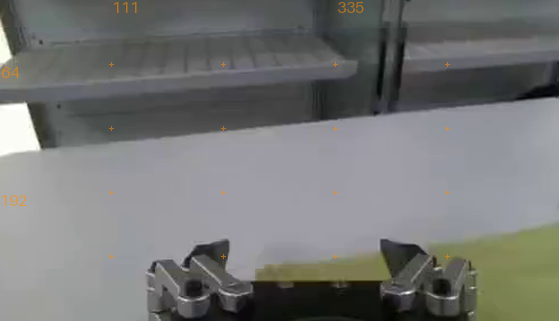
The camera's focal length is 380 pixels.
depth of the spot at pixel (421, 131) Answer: 441 millimeters
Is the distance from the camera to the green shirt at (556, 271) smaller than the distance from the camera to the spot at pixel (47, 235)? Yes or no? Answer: yes
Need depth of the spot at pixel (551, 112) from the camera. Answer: 480 millimeters
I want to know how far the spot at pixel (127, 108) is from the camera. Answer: 1215 millimeters
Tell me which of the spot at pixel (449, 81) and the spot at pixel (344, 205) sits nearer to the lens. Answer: the spot at pixel (344, 205)
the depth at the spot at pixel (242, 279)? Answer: 252 millimeters
